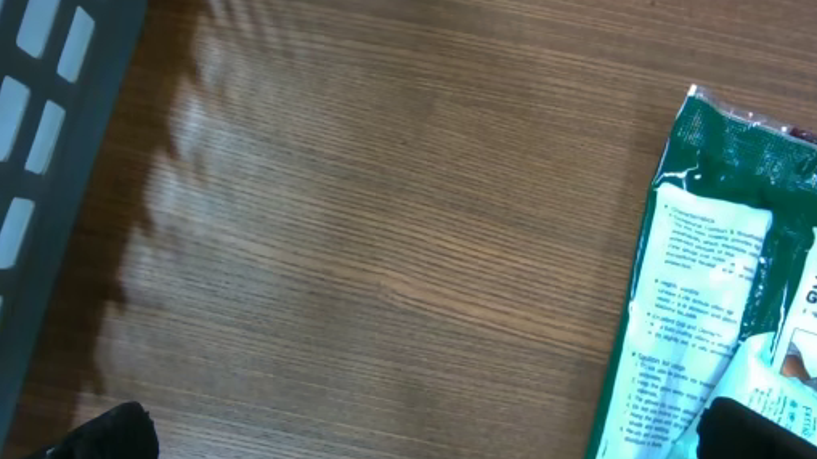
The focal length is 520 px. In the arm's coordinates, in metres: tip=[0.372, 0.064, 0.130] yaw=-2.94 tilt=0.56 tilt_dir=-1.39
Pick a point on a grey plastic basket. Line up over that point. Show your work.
Grey plastic basket: at (26, 20)
Spot straight below the gripper: (420, 352)
Offset right in the image ~ -0.127 m
Offset up in the image ~ 0.111 m
Image right, in the arm's axes = (cos(yaw), sin(yaw)) = (cos(-2.94), sin(-2.94)) = (-0.980, -0.200)
Image up, in the arm's axes = (-sin(yaw), cos(yaw)) = (0.200, -0.980)
Move = offset right * image right + offset up * image up = -0.127 * (-0.980, -0.200) + 0.111 * (0.200, -0.980) = (0.147, -0.083) m
Target = tip + move = (0.372, 0.064) + (0.147, -0.083) = (0.519, -0.019) m
Distance to move = sqrt(0.147**2 + (-0.083)**2) = 0.169 m
Already lined up (within 0.02 m)? 0.169 >= 0.02, so no
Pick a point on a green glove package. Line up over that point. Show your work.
Green glove package: at (785, 260)
Spot straight below the gripper: (420, 352)
Offset right in the image ~ 0.164 m
Offset up in the image ~ 0.043 m
Image right, in the arm's axes = (cos(yaw), sin(yaw)) = (cos(-2.94), sin(-2.94)) = (-0.980, -0.200)
Image up, in the arm's axes = (-sin(yaw), cos(yaw)) = (0.200, -0.980)
Move = offset right * image right + offset up * image up = 0.164 * (-0.980, -0.200) + 0.043 * (0.200, -0.980) = (-0.152, -0.075) m
Target = tip + move = (0.372, 0.064) + (-0.152, -0.075) = (0.220, -0.011) m
Distance to move = sqrt((-0.152)**2 + (-0.075)**2) = 0.169 m
Already lined up (within 0.02 m)? 0.169 >= 0.02, so no
